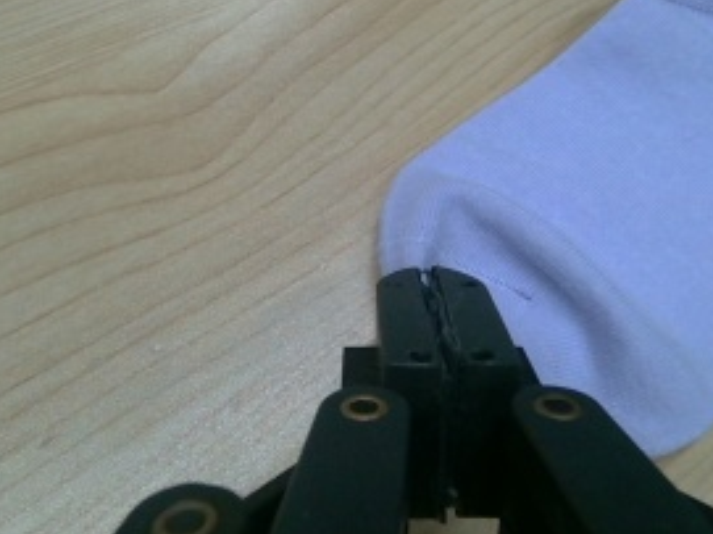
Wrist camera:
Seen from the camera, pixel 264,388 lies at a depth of 11 cm.
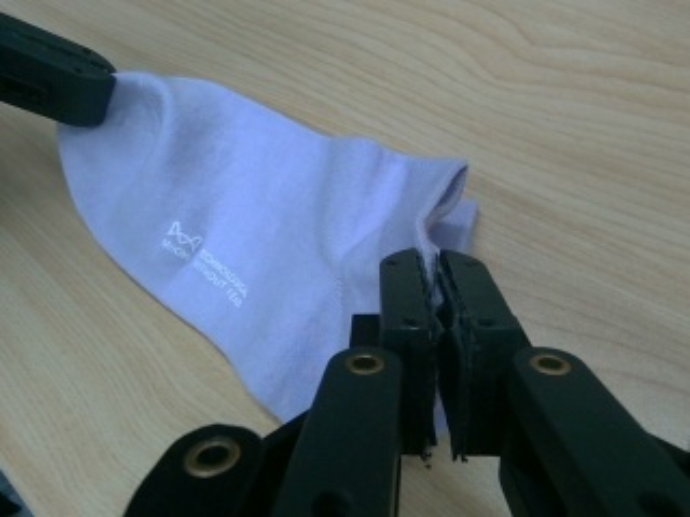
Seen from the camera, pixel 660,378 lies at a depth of 12 cm.
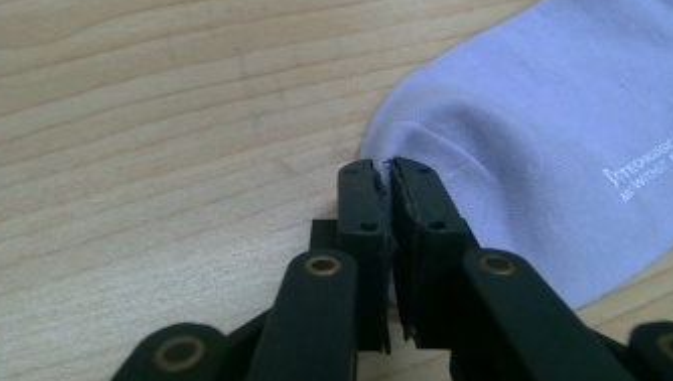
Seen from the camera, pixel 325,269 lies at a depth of 7 cm.
